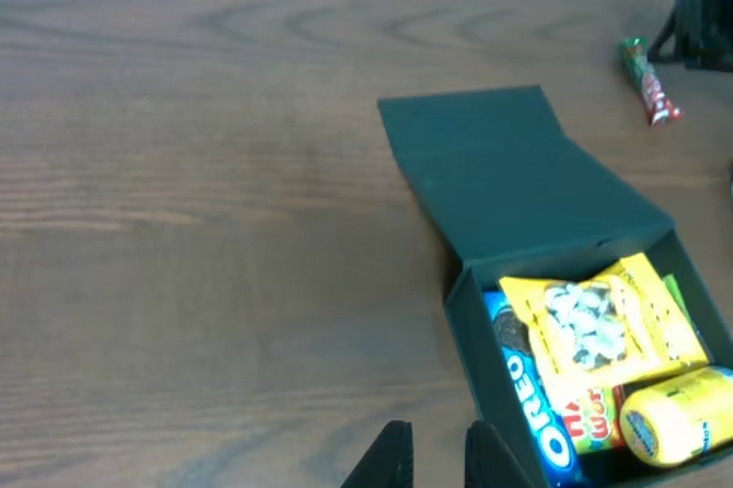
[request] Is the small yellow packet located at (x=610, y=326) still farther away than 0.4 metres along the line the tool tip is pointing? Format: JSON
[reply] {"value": false}
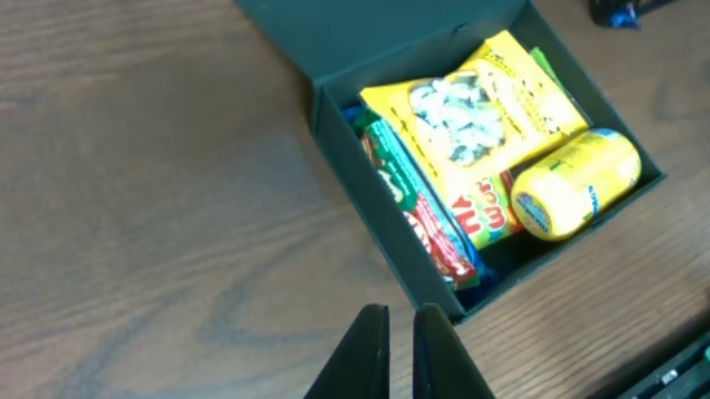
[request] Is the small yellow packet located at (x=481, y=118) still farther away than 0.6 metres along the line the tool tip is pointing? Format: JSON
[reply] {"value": false}
